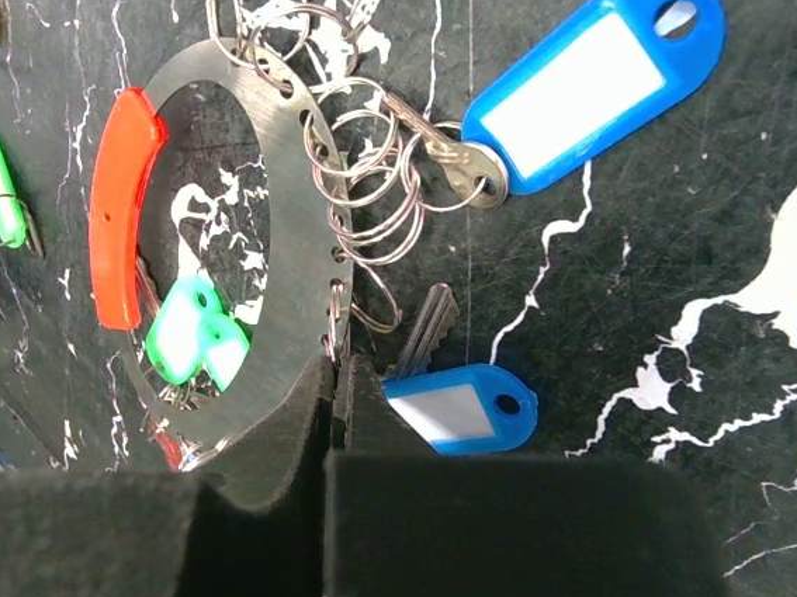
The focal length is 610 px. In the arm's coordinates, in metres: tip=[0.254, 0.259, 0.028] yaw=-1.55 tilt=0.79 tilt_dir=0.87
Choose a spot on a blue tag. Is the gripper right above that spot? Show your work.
Blue tag: at (607, 72)
Going straight down, the gripper lands at: (370, 347)
Error right in the picture ≈ 0.053 m
Error up in the picture ≈ 0.068 m
Picture right, in the arm's axes = (cos(yaw), sin(yaw)) = (cos(-1.55), sin(-1.55)) = (0.021, -1.000)
Picture up, in the arm's axes = (-sin(yaw), cos(yaw)) = (1.000, 0.021)
Move = error right * picture right + error up * picture up = 0.053 * (0.021, -1.000) + 0.068 * (1.000, 0.021) = (0.069, -0.052) m
Goal = tip + move = (0.254, 0.259) + (0.069, -0.052) = (0.323, 0.207) m
Length of the move = sqrt(0.069^2 + (-0.052)^2) = 0.086 m
Lined up (within 0.02 m)? 0.086 >= 0.02, so no
